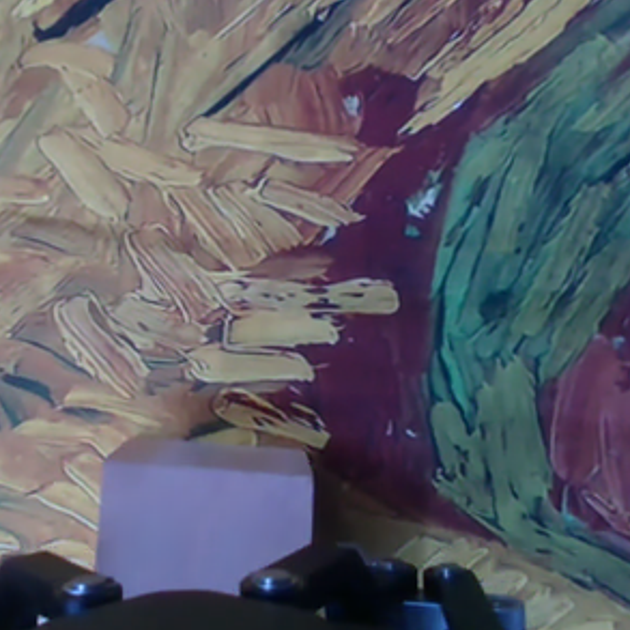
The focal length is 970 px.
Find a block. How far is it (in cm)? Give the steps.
Pixel: (207, 519)
Edges: (99, 517), (312, 517)
Size in the image = 312 - 99 = 213 px
Real size ≈ 5.8 cm
Depth = focal length × real size / size in the image = 970 × 5.8 / 213 = 26.4 cm
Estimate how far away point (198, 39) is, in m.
0.333
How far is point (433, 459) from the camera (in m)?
0.319
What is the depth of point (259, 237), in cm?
32.8
